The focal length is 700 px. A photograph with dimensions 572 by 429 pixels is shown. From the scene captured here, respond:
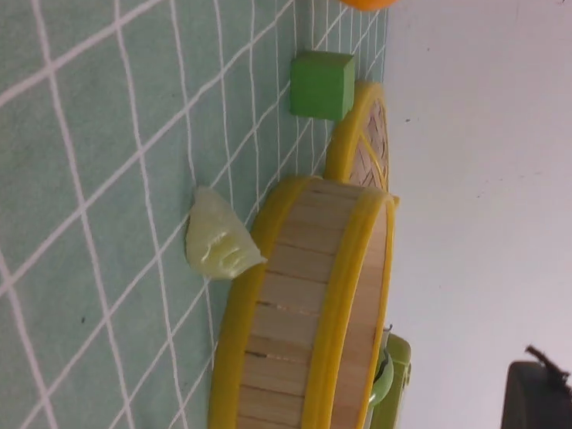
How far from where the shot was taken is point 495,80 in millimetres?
749

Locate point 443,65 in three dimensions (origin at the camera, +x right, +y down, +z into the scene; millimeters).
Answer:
(173, -165, 761)

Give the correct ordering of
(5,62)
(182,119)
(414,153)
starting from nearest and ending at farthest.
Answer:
(5,62) → (182,119) → (414,153)

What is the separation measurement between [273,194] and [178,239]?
13.2 cm

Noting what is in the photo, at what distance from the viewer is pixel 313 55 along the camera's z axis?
0.469 meters

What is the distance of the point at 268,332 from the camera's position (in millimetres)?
395

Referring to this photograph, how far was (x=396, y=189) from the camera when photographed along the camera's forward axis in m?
0.852

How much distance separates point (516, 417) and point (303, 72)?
1.229 ft

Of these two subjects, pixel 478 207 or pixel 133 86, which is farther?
pixel 478 207

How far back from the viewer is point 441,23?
742 millimetres

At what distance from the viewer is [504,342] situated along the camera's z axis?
0.896m

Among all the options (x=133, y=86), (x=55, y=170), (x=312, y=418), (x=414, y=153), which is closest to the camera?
(x=55, y=170)

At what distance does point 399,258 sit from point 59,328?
0.692 meters

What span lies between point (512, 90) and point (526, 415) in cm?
70.7

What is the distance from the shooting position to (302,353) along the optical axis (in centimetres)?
38.4

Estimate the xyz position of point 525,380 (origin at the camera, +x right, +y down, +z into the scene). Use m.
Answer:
(0.036, 0.025, 0.103)

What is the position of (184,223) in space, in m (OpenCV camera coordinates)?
(-0.048, 0.004, 0.339)

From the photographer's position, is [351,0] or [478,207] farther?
[478,207]

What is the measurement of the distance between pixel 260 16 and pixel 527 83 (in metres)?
0.442

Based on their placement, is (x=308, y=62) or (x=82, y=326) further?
(x=308, y=62)

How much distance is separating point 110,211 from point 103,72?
52 millimetres

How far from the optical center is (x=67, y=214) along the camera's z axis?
238 millimetres

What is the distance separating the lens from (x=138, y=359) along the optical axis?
31.4cm
